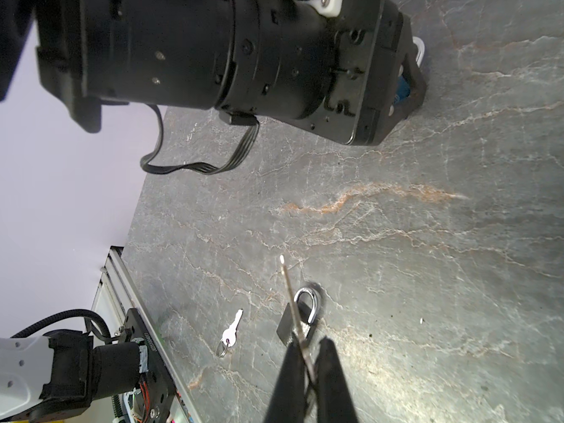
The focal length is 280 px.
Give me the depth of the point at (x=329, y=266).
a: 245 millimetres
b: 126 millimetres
a: 245 millimetres
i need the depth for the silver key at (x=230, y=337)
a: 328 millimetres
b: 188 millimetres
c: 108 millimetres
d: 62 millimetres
a: 328 millimetres
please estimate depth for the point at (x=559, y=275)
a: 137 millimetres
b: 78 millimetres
a: 137 millimetres
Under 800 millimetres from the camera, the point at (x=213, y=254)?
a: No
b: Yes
b: Yes
